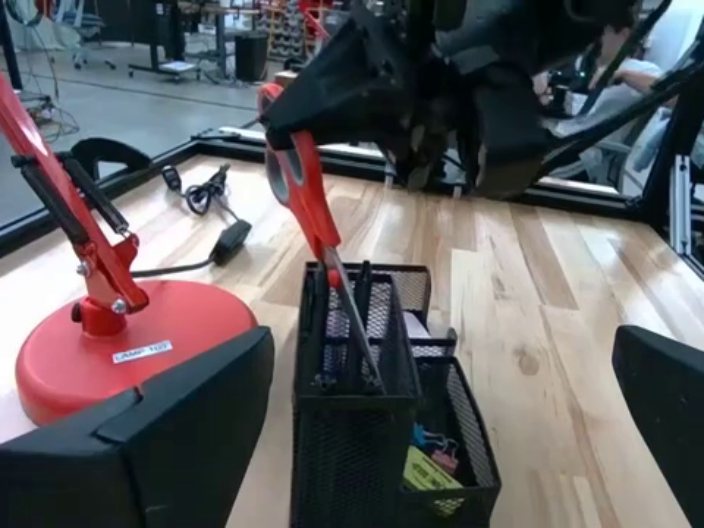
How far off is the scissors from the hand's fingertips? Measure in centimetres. 17.5 cm in a straight line.
